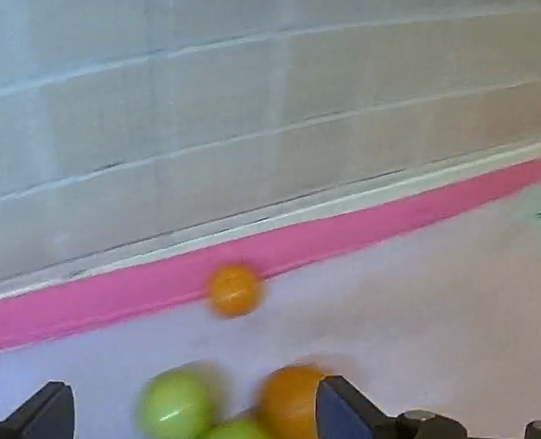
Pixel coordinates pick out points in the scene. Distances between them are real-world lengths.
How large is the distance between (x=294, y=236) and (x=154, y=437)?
185mm

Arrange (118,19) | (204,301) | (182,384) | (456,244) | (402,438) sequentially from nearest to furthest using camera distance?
(402,438), (118,19), (182,384), (204,301), (456,244)

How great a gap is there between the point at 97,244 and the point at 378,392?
0.707 feet

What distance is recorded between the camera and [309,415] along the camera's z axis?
32.6cm

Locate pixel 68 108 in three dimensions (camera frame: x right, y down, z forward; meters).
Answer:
(-0.111, -0.063, 0.315)

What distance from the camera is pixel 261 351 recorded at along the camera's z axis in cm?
39.4

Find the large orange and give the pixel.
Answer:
(291,408)

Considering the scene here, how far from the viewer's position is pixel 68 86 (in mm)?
305

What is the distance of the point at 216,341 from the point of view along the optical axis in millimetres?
393

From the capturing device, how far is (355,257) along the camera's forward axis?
0.46m

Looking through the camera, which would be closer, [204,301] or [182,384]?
[182,384]

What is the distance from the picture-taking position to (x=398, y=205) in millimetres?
486

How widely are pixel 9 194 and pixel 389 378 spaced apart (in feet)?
0.90

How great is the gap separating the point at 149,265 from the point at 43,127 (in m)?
0.13

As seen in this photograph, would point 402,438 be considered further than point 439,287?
No

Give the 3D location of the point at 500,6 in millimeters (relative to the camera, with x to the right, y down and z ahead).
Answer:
(179, -162, 413)

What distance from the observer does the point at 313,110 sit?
1.321 feet

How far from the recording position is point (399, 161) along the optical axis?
0.49 metres
